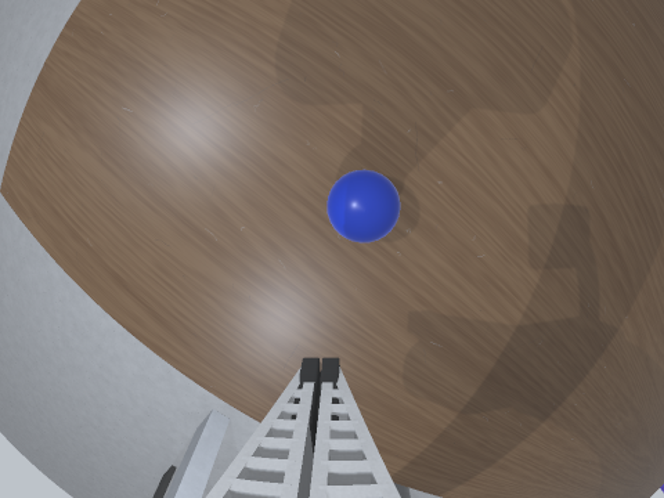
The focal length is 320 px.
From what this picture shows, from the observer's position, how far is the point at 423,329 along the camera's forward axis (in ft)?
0.69

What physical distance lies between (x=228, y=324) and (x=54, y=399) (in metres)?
2.47

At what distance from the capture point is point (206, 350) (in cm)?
22.0

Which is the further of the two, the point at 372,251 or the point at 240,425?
the point at 240,425

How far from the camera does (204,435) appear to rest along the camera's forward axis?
1.17 metres

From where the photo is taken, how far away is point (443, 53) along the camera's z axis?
162 mm

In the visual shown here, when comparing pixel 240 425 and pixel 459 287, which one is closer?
pixel 459 287

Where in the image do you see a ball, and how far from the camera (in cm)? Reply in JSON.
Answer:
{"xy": [363, 206], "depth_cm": 15.0}

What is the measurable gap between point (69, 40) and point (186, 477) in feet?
4.49

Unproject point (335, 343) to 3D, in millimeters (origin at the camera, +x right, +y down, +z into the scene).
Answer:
(2, 66, 215)

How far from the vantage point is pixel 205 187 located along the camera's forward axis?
188 mm

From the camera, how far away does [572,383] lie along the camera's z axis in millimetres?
230

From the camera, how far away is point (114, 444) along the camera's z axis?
4.949ft

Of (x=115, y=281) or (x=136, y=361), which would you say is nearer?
(x=115, y=281)

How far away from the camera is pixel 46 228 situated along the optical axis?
196 millimetres

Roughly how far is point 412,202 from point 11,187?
0.36 m

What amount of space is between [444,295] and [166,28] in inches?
10.51

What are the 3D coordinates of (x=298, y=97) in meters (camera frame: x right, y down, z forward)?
(-0.021, -0.090, 0.173)
